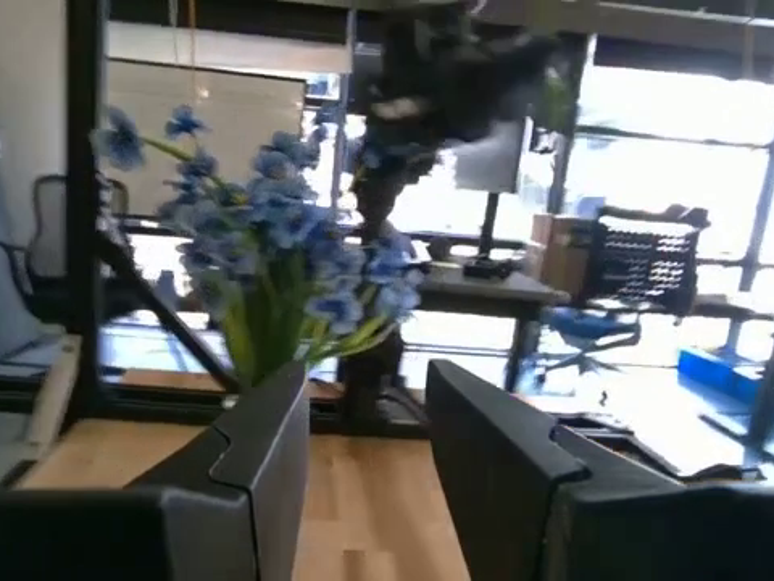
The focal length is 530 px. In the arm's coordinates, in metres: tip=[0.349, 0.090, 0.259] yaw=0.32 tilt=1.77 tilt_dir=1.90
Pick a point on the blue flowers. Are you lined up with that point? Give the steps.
Blue flowers: at (268, 226)
Where the gripper would land if lowered vertically: below the picture
Offset right in the picture ≈ -0.051 m
Offset up in the picture ≈ 0.251 m
Picture right, in the arm's axes = (cos(yaw), sin(yaw)) = (cos(0.32), sin(0.32)) = (0.949, 0.315)
Picture up, in the arm's axes = (-sin(yaw), cos(yaw)) = (-0.315, 0.949)
Move = offset right × picture right + offset up × picture up = -0.051 × (0.949, 0.315) + 0.251 × (-0.315, 0.949) = (-0.127, 0.222) m
Goal = tip + move = (0.349, 0.090) + (-0.127, 0.222) = (0.222, 0.312) m
Length of the move = √((-0.127)² + 0.222²) = 0.256 m
Lined up (within 0.02 m)? 0.256 ≥ 0.02, so no
